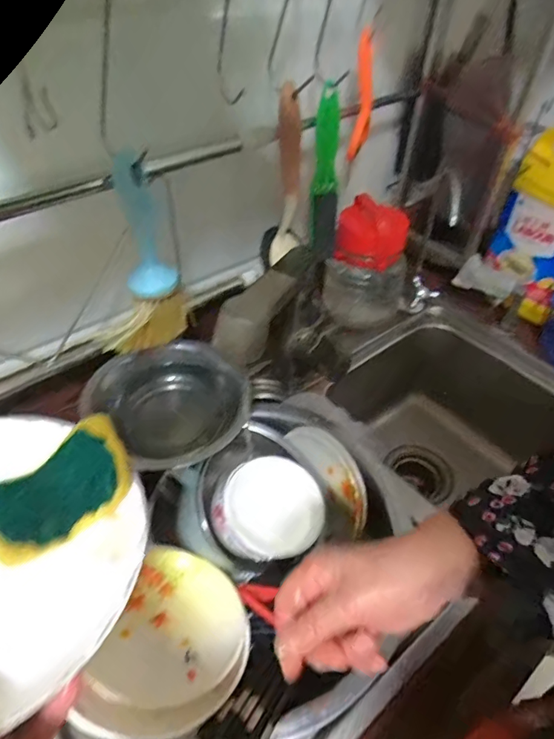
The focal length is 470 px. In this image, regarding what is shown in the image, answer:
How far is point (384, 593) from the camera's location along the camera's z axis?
11.62 inches

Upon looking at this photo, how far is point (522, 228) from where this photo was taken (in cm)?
71.3

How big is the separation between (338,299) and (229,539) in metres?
0.387

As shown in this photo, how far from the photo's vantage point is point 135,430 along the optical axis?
22.55 inches

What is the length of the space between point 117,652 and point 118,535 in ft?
0.572

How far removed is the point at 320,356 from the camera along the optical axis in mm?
590

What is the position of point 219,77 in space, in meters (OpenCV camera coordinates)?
(-0.057, -0.287, 0.463)

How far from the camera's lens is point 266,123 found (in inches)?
21.07

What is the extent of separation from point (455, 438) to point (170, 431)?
0.490 m

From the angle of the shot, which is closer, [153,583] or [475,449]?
[153,583]

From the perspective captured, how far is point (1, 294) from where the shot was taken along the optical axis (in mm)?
506

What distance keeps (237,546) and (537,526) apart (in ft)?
1.018

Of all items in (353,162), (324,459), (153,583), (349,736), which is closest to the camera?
(349,736)

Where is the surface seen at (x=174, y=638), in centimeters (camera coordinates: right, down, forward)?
(-9.6, 25.2, 43.9)

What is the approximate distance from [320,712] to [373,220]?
54.9 cm

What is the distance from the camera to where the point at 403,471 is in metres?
0.801

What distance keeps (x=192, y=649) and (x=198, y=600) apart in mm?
46

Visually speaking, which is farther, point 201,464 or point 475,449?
point 475,449

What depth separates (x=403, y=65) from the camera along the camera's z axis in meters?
0.682

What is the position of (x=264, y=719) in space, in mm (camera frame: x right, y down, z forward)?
(-10, 279, 375)

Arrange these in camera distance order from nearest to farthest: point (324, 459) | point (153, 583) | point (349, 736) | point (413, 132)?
point (349, 736), point (153, 583), point (324, 459), point (413, 132)

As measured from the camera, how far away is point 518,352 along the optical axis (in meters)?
0.720

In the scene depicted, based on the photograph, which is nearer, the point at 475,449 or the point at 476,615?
the point at 476,615
